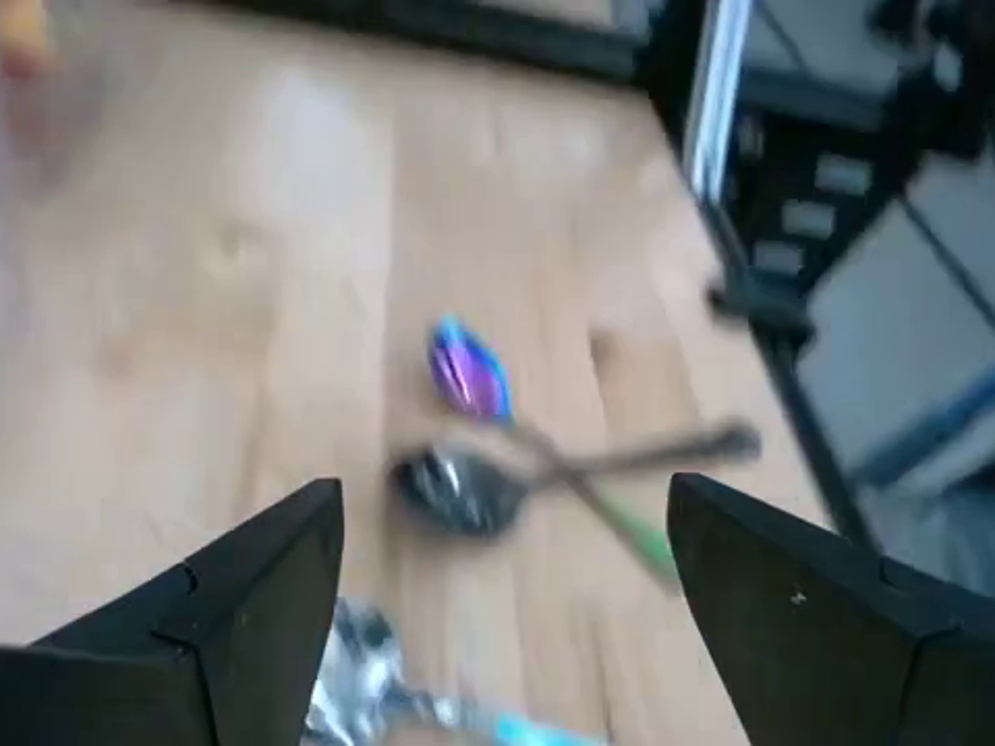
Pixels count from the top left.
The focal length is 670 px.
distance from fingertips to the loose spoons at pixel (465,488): 11.5 centimetres
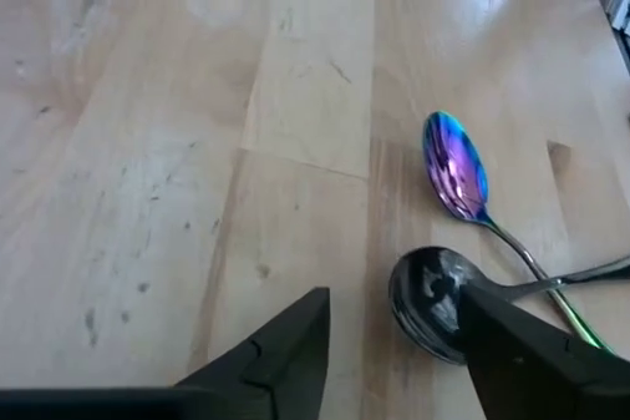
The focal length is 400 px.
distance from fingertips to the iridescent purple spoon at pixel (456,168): 6.3 centimetres
